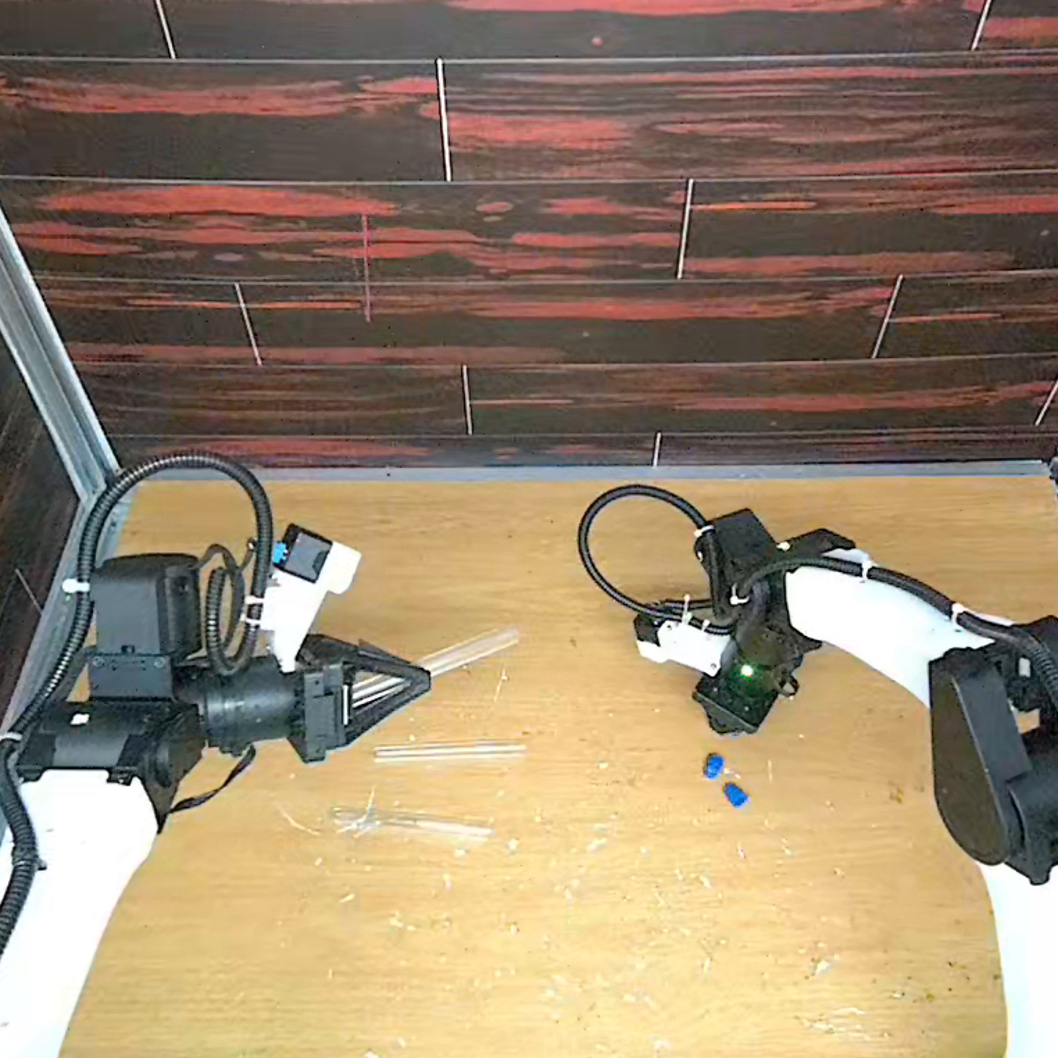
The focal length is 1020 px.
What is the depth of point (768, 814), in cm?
94.5
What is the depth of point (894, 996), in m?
0.84
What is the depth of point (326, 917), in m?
0.90
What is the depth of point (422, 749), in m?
0.98
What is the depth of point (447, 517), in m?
1.17
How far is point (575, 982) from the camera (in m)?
0.85
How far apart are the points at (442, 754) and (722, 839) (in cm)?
27.5
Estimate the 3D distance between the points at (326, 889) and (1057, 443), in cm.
98.6
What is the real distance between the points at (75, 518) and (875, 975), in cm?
101.0
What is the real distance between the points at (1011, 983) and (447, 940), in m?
0.45
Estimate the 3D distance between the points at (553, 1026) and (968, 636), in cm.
46.6
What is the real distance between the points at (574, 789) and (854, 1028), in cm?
30.9
